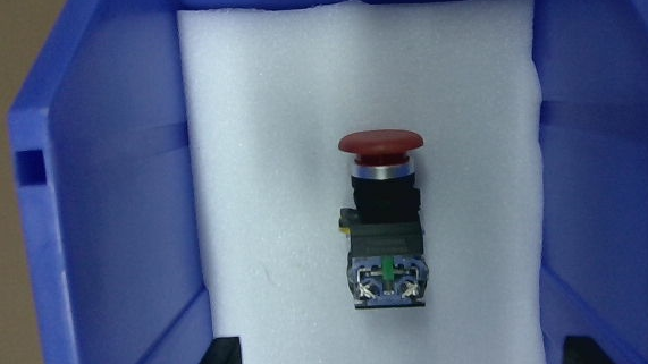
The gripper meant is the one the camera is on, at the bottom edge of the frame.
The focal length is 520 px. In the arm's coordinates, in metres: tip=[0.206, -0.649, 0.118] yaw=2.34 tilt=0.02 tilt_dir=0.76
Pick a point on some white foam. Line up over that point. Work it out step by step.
White foam: pixel (260, 133)
Spot straight below the gripper: (393, 264)
Gap right in the image ≈ -0.064 m
Gap up in the image ≈ 0.058 m
Image right, in the arm's axes = (cos(yaw), sin(yaw)) = (cos(2.34), sin(2.34)) = (-0.696, 0.718)
Image up, in the arm's axes = (-sin(yaw), cos(yaw)) = (-0.718, -0.696)
Move = gap right × image right + gap up × image up = -0.064 × (-0.696, 0.718) + 0.058 × (-0.718, -0.696) = (0.003, -0.086) m
Goal = tip + move = (0.206, -0.649) + (0.003, -0.086) = (0.209, -0.735) m
Length of the move = √(0.003² + (-0.086)²) = 0.086 m
Lined up before the move (within 0.02 m)? 0.086 ≥ 0.02, so no
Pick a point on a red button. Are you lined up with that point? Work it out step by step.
Red button: pixel (385, 213)
Spot straight below the gripper: (393, 264)
Gap right in the image ≈ -0.004 m
Gap up in the image ≈ 0.023 m
Image right, in the arm's axes = (cos(yaw), sin(yaw)) = (cos(2.34), sin(2.34)) = (-0.696, 0.718)
Image up, in the arm's axes = (-sin(yaw), cos(yaw)) = (-0.718, -0.696)
Move = gap right × image right + gap up × image up = -0.004 × (-0.696, 0.718) + 0.023 × (-0.718, -0.696) = (-0.014, -0.019) m
Goal = tip + move = (0.206, -0.649) + (-0.014, -0.019) = (0.192, -0.668) m
Length of the move = √((-0.014)² + (-0.019)²) = 0.024 m
Lined up (within 0.02 m)? 0.024 ≥ 0.02, so no
